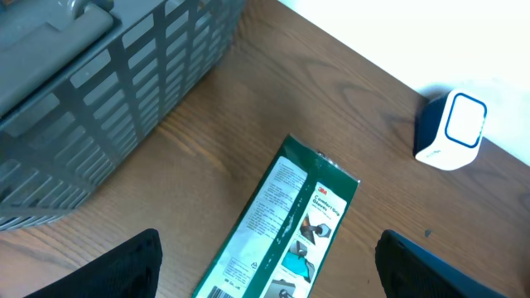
Estimate the straight-line distance from the gripper tips to the package at (267, 263). Give it in cm. -> 28.3
